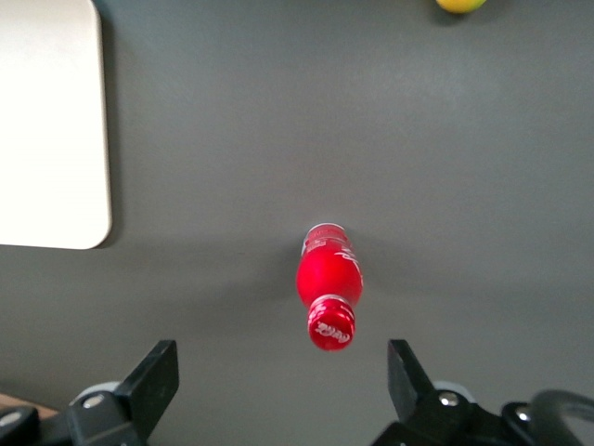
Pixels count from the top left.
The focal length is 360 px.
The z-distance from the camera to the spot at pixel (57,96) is 35.6 cm.
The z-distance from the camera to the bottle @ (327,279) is 22.3 cm.
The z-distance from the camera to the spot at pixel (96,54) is 34.7 cm.
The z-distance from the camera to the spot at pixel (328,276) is 22.6 cm.
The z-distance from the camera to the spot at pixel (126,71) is 35.1 cm.
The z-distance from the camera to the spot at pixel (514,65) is 33.5 cm.
